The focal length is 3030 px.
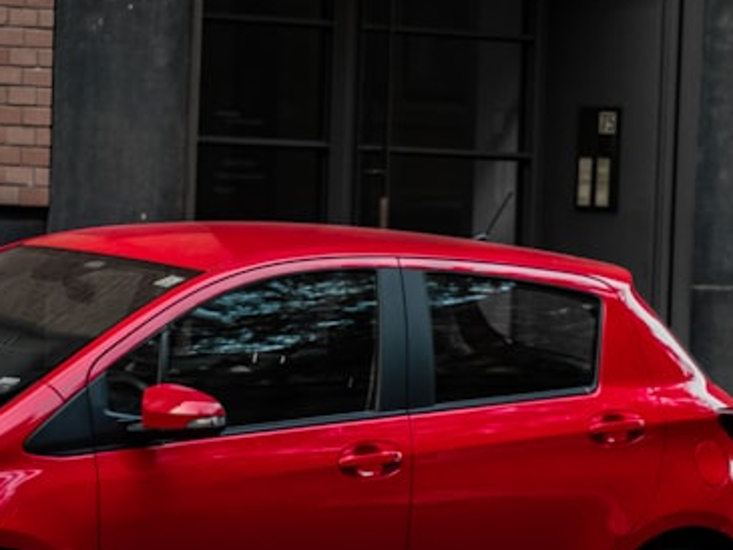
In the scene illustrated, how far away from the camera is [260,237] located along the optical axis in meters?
9.88

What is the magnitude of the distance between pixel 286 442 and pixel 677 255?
6.39 meters

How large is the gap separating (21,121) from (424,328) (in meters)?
4.53

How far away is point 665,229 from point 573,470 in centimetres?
569

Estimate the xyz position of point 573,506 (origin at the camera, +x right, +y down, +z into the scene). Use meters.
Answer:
(0.67, 0.75, 9.80)

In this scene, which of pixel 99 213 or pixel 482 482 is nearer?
pixel 482 482

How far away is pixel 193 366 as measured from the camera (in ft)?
30.3

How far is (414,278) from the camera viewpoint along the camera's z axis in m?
9.76

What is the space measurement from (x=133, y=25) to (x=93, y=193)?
80 centimetres

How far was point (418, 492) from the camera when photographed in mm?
9469

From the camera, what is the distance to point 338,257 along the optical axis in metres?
9.64

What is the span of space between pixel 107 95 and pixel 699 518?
15.7 feet

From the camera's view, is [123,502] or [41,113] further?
[41,113]

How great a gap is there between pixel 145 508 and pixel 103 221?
505 centimetres

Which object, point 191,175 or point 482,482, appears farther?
point 191,175

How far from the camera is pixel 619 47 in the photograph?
51.3 feet

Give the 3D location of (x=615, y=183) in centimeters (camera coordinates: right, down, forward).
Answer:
(129, -47, 1568)

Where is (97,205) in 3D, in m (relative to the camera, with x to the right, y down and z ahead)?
(-1.24, -0.32, 13.98)

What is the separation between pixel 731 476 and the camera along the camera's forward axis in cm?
1020

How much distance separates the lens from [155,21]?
1402 centimetres

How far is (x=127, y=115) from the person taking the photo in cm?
1398
